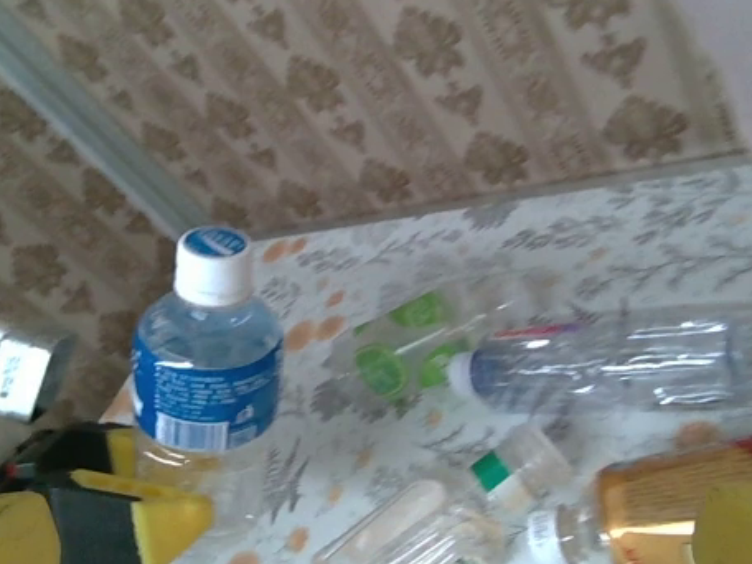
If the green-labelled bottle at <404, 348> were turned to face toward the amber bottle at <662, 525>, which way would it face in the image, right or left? right
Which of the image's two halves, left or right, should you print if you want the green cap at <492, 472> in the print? right
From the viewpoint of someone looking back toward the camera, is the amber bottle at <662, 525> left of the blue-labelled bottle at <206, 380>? yes
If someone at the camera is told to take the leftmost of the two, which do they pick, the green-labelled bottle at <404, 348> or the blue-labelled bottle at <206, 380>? the blue-labelled bottle
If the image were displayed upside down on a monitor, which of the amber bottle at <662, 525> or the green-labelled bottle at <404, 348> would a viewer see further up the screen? the amber bottle
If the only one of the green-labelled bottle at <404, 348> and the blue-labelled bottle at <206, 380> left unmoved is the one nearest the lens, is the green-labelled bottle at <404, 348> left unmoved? no
